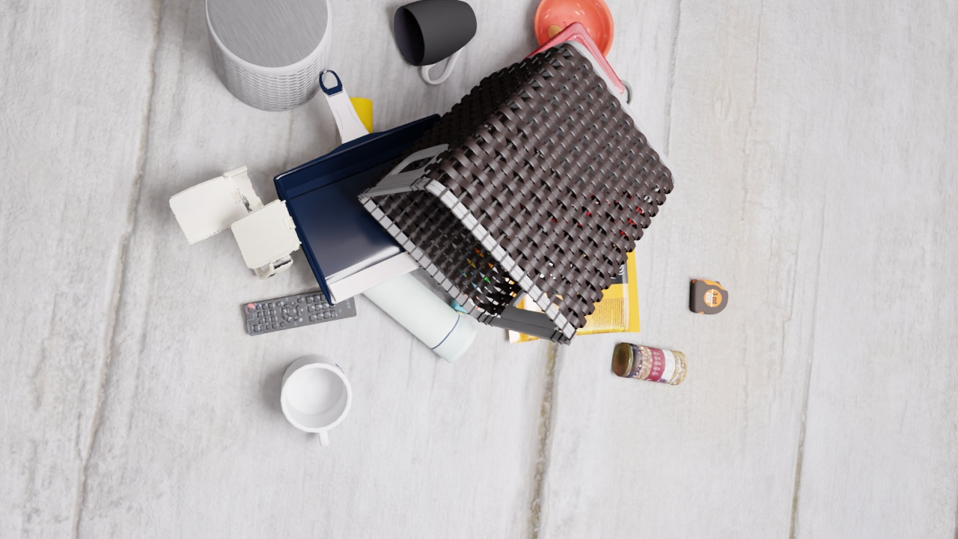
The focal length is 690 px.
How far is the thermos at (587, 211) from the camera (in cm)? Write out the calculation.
Opposite edges: (508, 193), (667, 193)
True size across the line of sight: about 24.1 cm
Apparent size = 667 - 508 = 159 px
Distance = focal length * true size / apparent size = 690 * 24.1 / 159 = 104.6 cm
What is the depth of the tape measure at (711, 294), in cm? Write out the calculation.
Opposite edges: (689, 296), (728, 296)
True size across the line of sight: about 6.4 cm
Apparent size = 728 - 689 = 39 px
Distance = focal length * true size / apparent size = 690 * 6.4 / 39 = 113.2 cm
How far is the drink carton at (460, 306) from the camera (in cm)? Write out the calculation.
Opposite edges: (479, 248), (458, 313)
True size across the line of sight: about 10.2 cm
Apparent size = sqrt((479 - 458)^2 + (313 - 248)^2) = 68 px
Distance = focal length * true size / apparent size = 690 * 10.2 / 68 = 103.5 cm
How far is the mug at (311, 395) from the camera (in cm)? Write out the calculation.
Opposite edges: (283, 374), (346, 416)
True size across the line of sight: about 10.3 cm
Apparent size = sqrt((346 - 283)^2 + (416 - 374)^2) = 76 px
Distance = focal length * true size / apparent size = 690 * 10.3 / 76 = 93.5 cm
